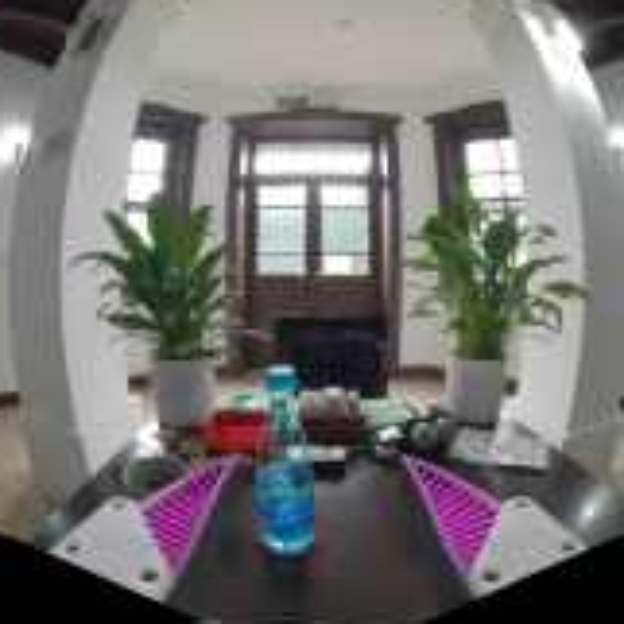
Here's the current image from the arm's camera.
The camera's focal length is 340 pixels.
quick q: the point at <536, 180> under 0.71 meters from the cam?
No
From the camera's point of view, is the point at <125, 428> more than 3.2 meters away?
No
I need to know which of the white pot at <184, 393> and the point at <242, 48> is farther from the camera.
point at <242, 48>
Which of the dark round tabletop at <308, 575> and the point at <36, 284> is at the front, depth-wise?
dark round tabletop at <308, 575>
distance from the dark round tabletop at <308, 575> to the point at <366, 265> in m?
3.67
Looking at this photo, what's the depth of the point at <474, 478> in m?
0.47
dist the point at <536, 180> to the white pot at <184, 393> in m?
1.63
